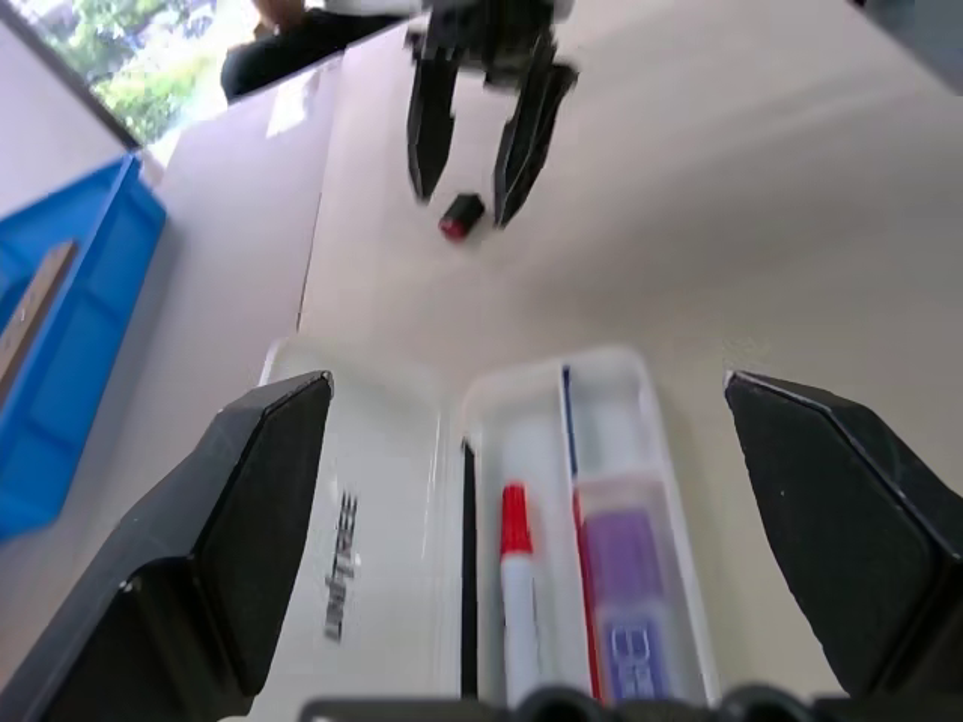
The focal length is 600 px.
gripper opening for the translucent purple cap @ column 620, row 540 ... 1.0 in
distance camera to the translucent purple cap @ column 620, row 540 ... 8.7 in
